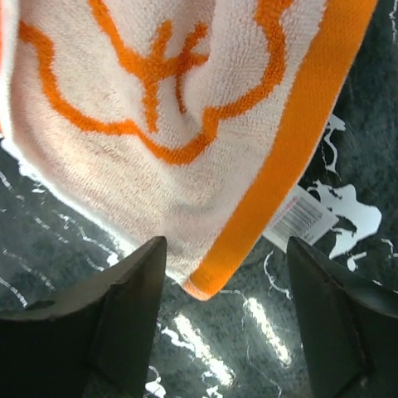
**Question:** So is the orange towel at (169,109) left of the fingers, or right of them?
1) left 2) right
**Answer:** 1) left

**Question:** Forward distance along the tool axis, fingertips to the orange towel at (169,109) (m)?
**Answer:** 0.019 meters

